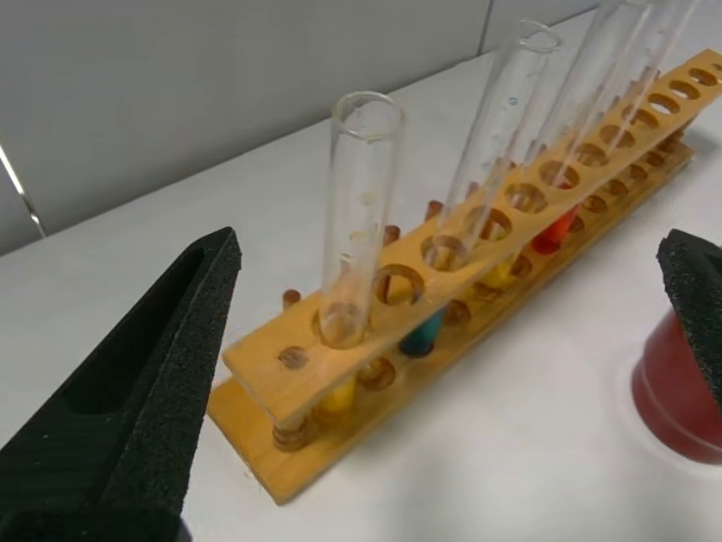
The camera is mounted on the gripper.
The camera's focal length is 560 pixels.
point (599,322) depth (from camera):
33.1 centimetres.
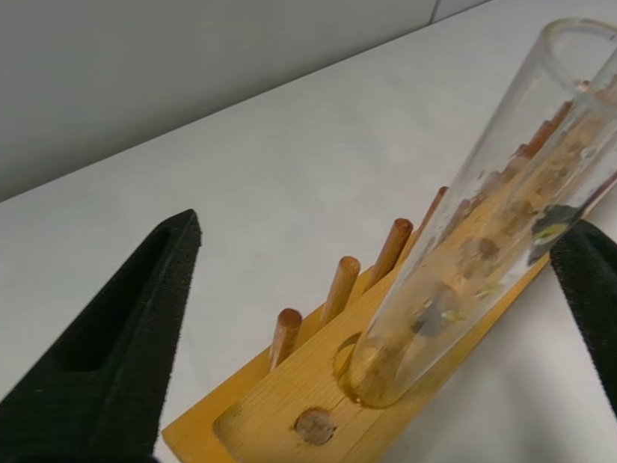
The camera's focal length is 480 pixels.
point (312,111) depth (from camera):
34.4 centimetres.
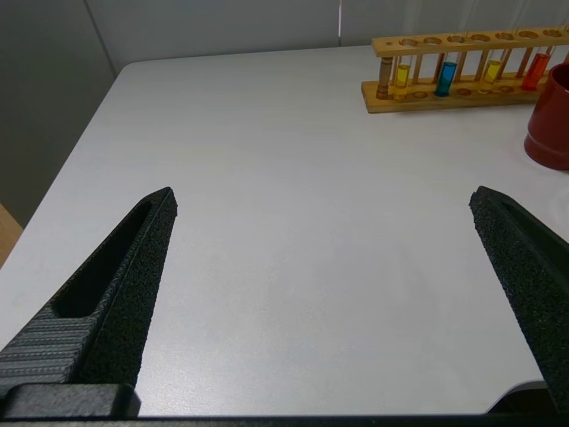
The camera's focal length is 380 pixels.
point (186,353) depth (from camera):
29.8 centimetres.
